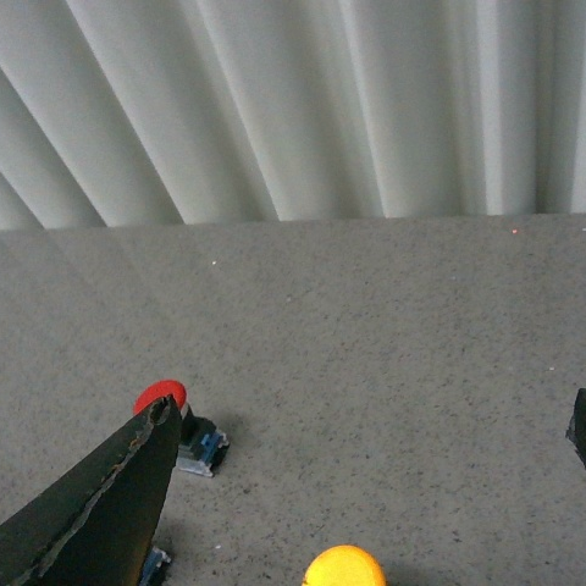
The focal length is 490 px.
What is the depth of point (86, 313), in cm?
58.0
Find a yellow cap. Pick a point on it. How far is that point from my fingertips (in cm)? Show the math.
Where the fingertips would meet: pixel (359, 407), depth ~ 10.0 cm
Yellow cap: pixel (343, 564), depth ~ 22.1 cm
Ahead = object depth - fingertip depth = 22.1 - 10.0 = 12.1 cm
Right of the fingertips ~ 0.2 cm
Down from the fingertips ~ 9.9 cm
Straight-line distance = sqrt(ahead**2 + right**2 + down**2) = sqrt(12.1**2 + 0.2**2 + 9.9**2) = 15.6 cm
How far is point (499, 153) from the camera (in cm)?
47.7
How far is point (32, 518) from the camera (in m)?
0.067
